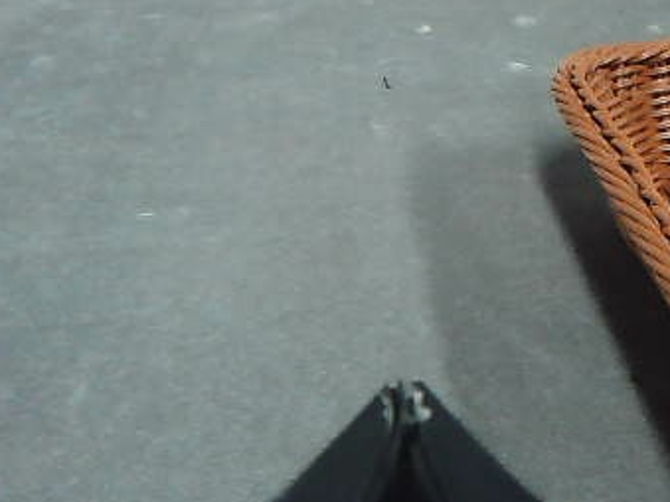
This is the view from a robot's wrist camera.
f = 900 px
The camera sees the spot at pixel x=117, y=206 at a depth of 41.5 centimetres.
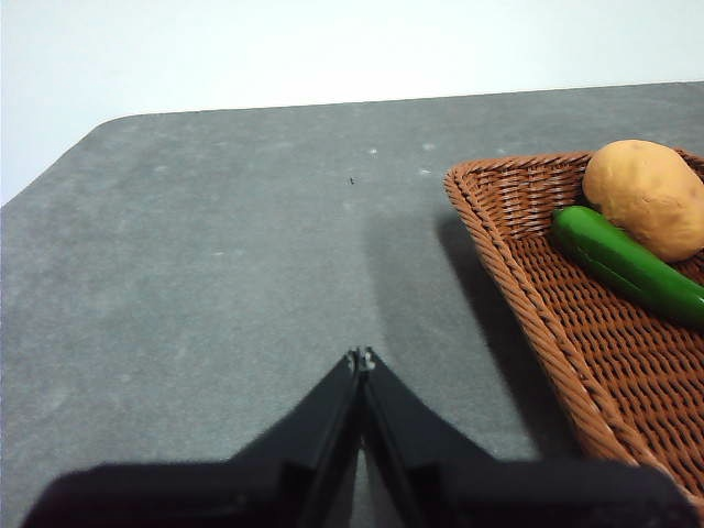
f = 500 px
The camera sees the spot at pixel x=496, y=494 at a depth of 5.3 centimetres.
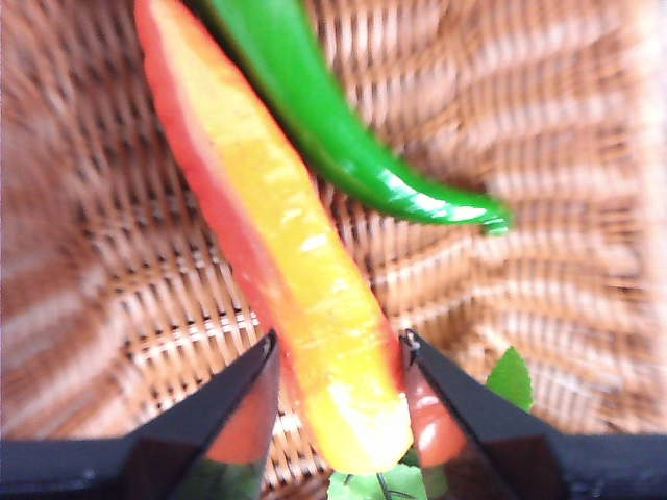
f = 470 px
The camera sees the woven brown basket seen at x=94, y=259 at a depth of 14.8 centimetres.
